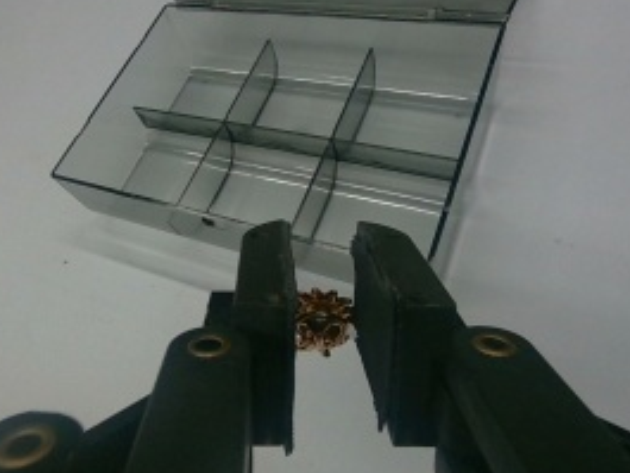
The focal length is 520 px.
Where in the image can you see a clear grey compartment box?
[474, 105]

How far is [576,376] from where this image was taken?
0.639 feet

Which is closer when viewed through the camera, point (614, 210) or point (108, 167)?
point (614, 210)

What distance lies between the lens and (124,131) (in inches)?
10.90

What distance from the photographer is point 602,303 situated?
0.205 m

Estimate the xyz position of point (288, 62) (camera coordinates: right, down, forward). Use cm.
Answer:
(-1.5, -10.0, 29.6)

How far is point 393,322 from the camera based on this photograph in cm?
7.7

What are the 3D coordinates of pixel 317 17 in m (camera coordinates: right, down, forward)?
(0.001, -0.111, 0.262)

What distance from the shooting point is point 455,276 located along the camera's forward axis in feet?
0.728

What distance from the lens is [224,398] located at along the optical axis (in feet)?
0.201

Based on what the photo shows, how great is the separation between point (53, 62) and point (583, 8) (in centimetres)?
34.2

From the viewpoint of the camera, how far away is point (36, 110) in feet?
1.114

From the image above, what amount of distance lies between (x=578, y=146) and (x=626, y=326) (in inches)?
3.33

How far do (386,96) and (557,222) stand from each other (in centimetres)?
10.5

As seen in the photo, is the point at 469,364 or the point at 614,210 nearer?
the point at 469,364

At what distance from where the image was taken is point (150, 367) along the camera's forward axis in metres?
0.230

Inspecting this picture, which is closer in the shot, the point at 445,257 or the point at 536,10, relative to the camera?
the point at 445,257

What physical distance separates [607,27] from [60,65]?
343 millimetres
